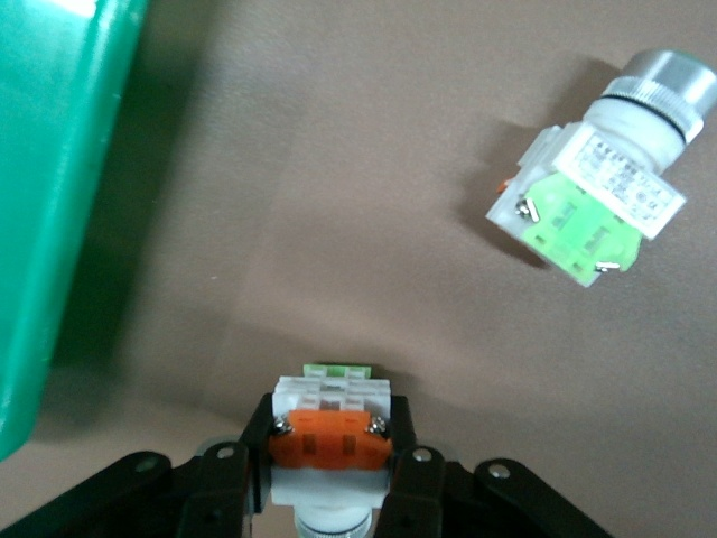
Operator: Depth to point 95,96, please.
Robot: The depth is 4.5 inches.
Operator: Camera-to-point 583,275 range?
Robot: 4.8 inches from the camera.
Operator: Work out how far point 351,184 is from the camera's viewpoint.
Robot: That's 5.7 inches.
